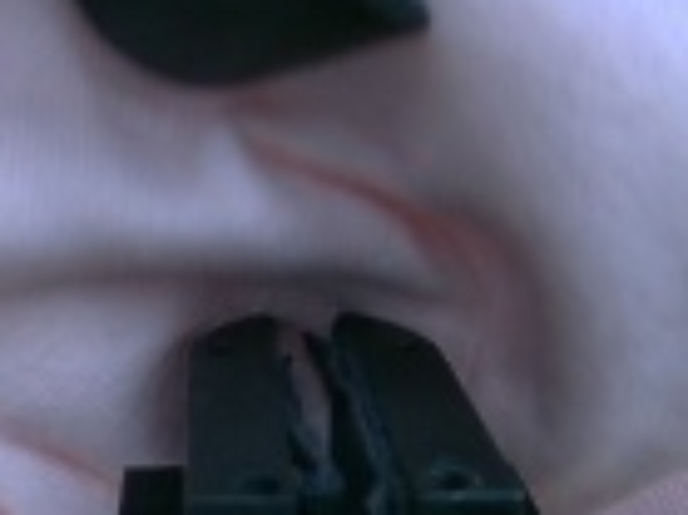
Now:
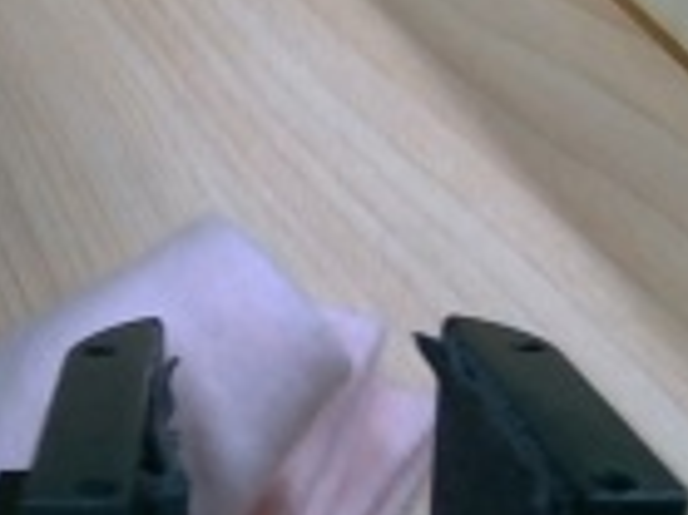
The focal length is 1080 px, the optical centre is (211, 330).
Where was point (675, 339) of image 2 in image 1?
out of view
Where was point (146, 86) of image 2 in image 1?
out of view
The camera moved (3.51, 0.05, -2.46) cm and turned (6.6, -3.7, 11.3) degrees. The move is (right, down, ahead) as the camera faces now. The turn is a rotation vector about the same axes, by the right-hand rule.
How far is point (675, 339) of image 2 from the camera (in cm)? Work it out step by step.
Same point in image 1: out of view, so can't triangulate
Depth by eye ~ 16.0 cm
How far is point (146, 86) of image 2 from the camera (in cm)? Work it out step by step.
Same point in image 1: out of view, so can't triangulate
Depth by eye ~ 18.5 cm
